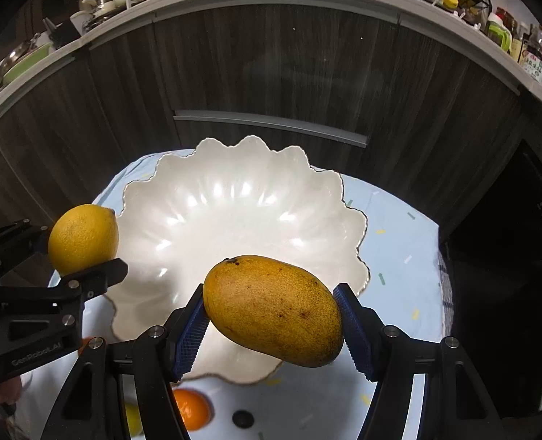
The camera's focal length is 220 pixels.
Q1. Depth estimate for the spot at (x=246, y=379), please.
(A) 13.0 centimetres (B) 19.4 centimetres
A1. A

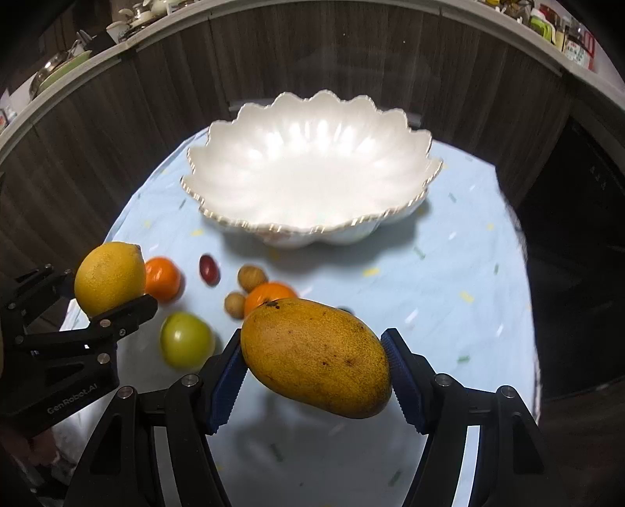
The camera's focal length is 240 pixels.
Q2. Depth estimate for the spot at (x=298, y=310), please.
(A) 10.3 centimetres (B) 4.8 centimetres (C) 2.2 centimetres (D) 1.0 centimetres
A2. A

